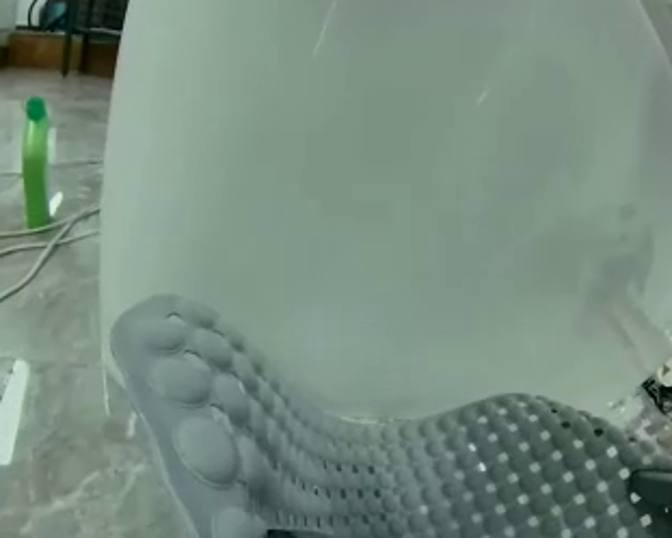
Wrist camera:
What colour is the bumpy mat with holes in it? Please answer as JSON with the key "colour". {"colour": "grey"}
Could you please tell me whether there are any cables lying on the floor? Yes, there are.
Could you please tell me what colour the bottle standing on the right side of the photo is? The bottle is actually on the left side of the photo, and it is green.
Let me know the depth of the white bathtub at x=428, y=148. Answer in a sentence. The white bathtub at x=428, y=148 appears at a camera distance of 8.7 in.
Can you tell me which is farther away, pixel x=286, y=323 or pixel x=288, y=251? Answer in a sentence. Of pixel x=286, y=323 and pixel x=288, y=251, the one farther from the camera is pixel x=286, y=323.
